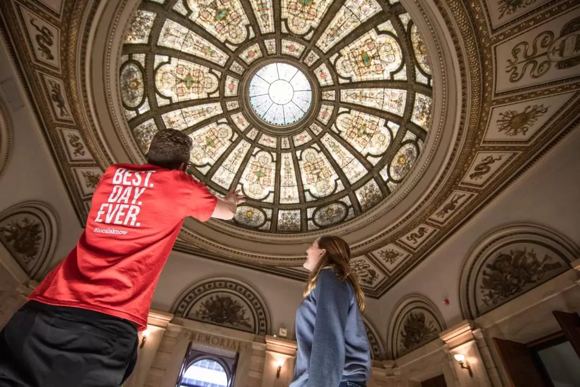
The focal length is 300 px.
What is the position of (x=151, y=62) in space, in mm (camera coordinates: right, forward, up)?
(-4214, 9234, 3986)

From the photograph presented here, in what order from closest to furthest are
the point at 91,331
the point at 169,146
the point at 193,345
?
the point at 91,331, the point at 169,146, the point at 193,345

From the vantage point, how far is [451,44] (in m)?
6.38

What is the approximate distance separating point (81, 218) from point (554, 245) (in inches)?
496

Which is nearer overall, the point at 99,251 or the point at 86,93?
the point at 99,251

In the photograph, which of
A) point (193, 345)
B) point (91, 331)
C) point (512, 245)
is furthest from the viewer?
point (193, 345)

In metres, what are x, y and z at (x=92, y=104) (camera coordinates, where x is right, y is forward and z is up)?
(-4.91, 7.56, 2.21)

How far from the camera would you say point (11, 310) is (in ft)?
24.1

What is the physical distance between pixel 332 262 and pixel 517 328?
292 inches

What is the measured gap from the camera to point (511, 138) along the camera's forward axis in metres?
7.19

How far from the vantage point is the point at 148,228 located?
6.31 ft

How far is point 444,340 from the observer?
28.4ft

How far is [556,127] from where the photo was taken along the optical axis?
6699mm

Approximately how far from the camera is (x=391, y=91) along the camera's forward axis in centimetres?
969

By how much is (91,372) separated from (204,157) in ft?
34.9

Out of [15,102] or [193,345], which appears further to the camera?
[193,345]

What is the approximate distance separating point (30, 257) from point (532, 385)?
1256cm

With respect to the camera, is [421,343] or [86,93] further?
[421,343]

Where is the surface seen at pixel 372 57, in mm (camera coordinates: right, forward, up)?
(2549, 9406, 4209)

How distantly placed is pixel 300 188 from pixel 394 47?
5.89m

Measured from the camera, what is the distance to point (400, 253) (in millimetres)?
10453

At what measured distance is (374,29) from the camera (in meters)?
8.77

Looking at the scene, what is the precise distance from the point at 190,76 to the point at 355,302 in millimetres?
10192
